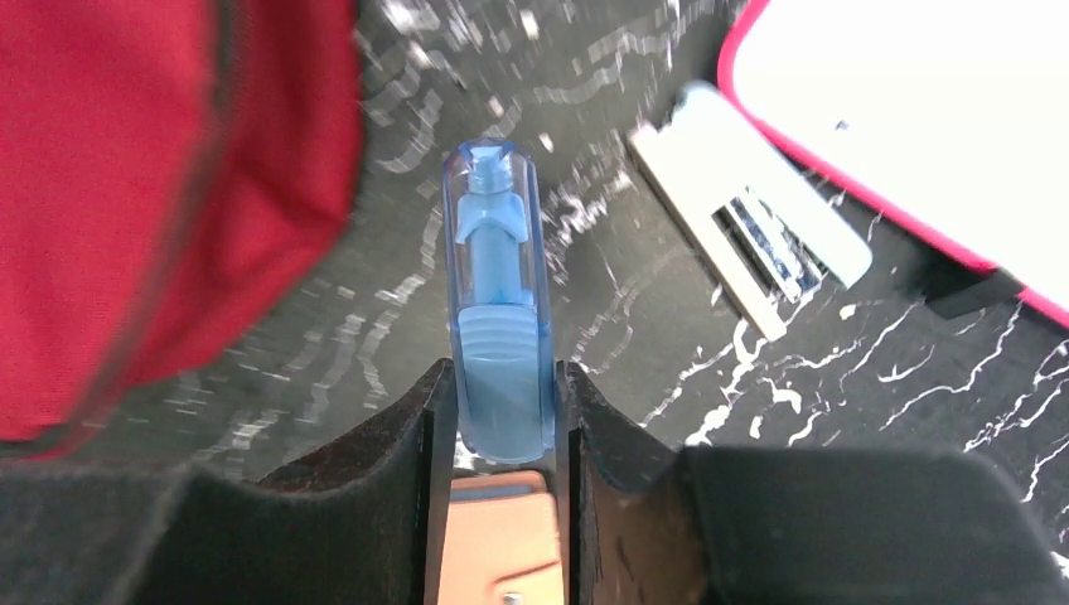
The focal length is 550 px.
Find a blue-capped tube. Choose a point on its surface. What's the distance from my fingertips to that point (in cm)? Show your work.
Where the fingertips would meet: pixel (506, 372), depth ≈ 14.9 cm
Blue-capped tube: pixel (496, 261), depth ≈ 12.8 cm
Forward = object depth - fingertip depth = 12.8 - 14.9 = -2.1 cm
Right of the fingertips ≈ -0.1 cm
Down from the fingertips ≈ -2.8 cm
Distance = √(forward² + right² + down²) = √((-2.1)² + (-0.1)² + (-2.8)²) = 3.5 cm
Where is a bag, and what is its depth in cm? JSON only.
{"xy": [183, 135], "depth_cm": 16.1}
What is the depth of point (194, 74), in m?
0.153
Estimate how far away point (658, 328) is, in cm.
25.6
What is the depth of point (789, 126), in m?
0.206
